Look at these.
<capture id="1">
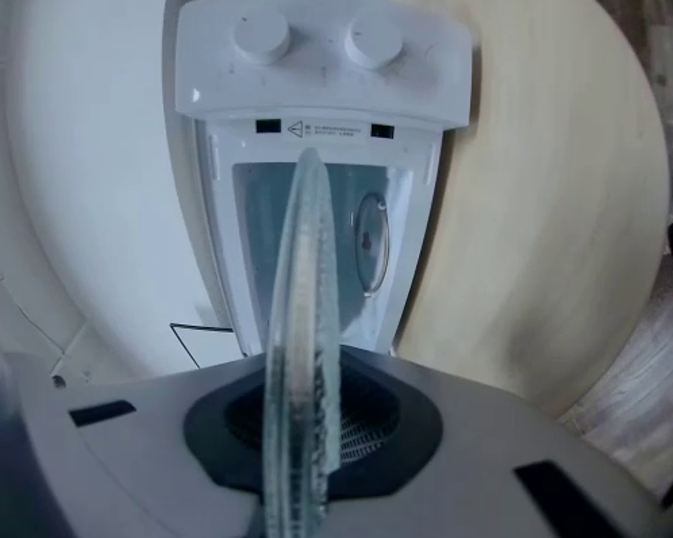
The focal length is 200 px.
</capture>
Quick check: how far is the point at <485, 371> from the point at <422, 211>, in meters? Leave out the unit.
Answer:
0.172
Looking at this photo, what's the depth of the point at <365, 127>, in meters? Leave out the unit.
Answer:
0.158
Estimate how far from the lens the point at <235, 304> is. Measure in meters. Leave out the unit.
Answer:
0.241
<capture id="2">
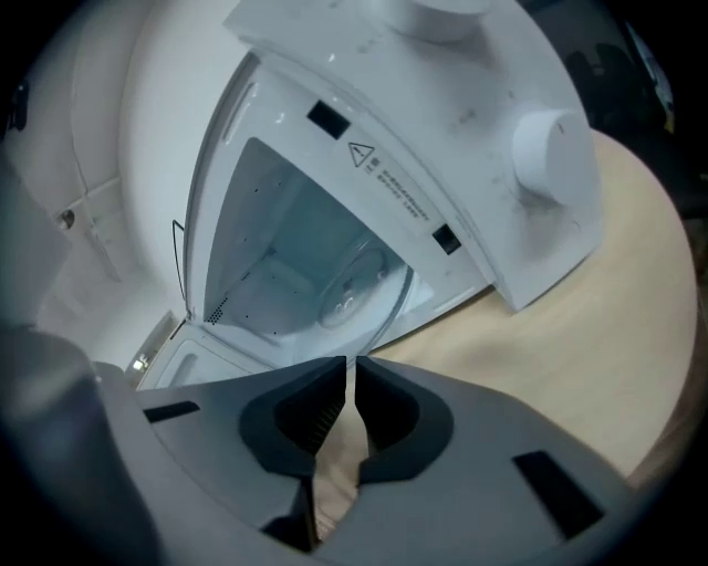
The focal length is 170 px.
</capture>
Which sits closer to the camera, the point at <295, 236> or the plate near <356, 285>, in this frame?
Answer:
plate near <356, 285>
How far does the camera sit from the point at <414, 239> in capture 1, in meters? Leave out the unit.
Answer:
0.227
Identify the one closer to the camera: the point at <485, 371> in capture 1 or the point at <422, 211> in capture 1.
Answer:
point at <485, 371> in capture 1
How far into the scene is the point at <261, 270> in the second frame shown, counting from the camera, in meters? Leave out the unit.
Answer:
0.374
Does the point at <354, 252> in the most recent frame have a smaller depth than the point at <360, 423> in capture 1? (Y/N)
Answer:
N
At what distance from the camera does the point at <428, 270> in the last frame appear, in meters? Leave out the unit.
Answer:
0.120
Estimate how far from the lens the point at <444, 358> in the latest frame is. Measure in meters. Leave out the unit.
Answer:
0.140
